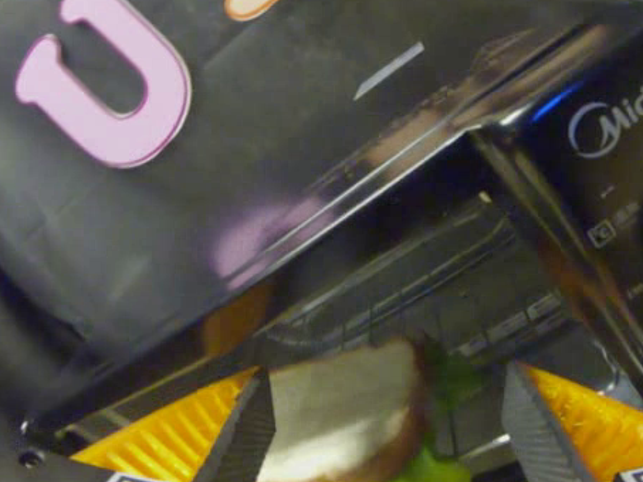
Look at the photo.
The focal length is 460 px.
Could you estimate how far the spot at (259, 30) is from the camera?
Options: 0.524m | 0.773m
0.524m
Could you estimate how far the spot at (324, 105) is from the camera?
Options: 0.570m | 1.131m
0.570m
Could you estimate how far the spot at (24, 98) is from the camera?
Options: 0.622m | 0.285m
0.622m
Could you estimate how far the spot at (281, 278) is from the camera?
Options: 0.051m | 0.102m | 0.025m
0.102m
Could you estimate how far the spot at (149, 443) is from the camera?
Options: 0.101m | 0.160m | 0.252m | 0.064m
0.101m
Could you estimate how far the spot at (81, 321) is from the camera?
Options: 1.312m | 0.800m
0.800m
